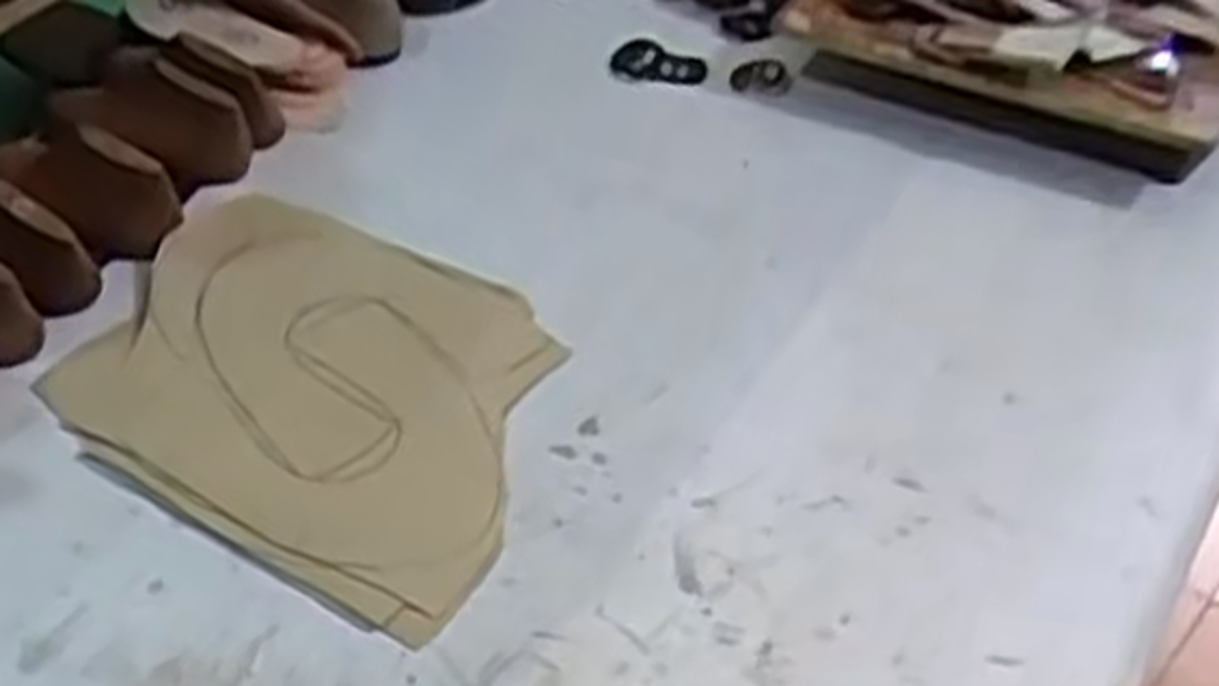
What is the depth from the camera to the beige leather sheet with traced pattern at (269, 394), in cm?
79.0
